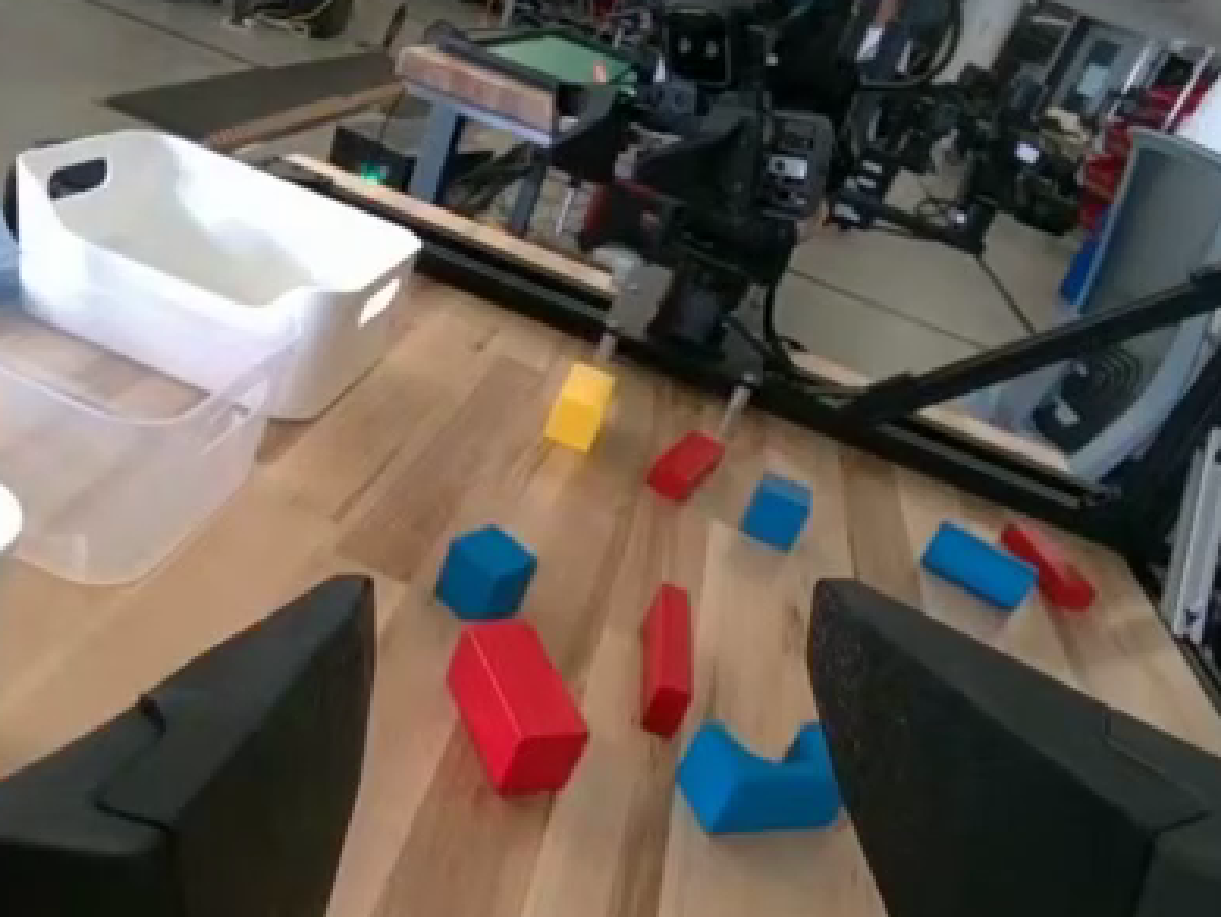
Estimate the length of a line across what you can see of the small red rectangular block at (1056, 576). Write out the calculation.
Actual size: about 7.3 cm
Edges: (1014, 525), (1082, 608)
Size in the image = sqrt((1082 - 1014)^2 + (608 - 525)^2) = 107 px
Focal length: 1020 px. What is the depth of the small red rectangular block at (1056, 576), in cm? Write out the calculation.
Distance from the camera = focal length * actual size / size in the image = 1020 * 7.3 / 107 = 69.6 cm
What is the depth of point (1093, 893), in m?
0.064
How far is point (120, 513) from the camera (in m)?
0.372
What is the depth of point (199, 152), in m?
0.627
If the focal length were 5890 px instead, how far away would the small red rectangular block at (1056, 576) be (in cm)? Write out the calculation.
Distance from the camera = focal length * actual size / size in the image = 5890 * 7.3 / 107 = 401.8 cm
